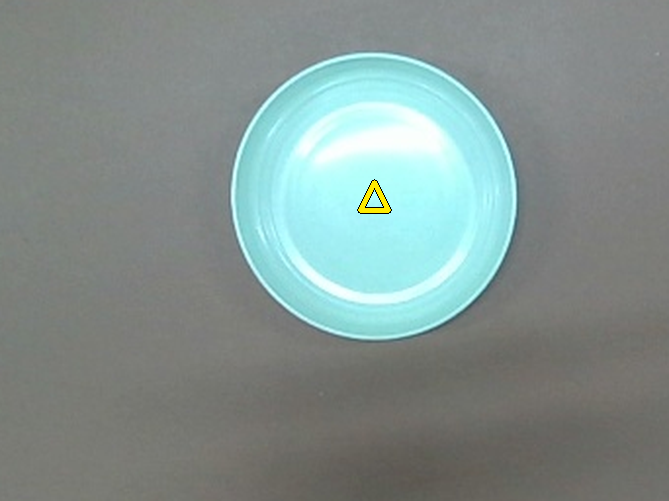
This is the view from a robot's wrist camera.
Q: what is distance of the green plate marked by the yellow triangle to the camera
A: roughly 545 mm
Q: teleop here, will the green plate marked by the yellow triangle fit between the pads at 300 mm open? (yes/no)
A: yes
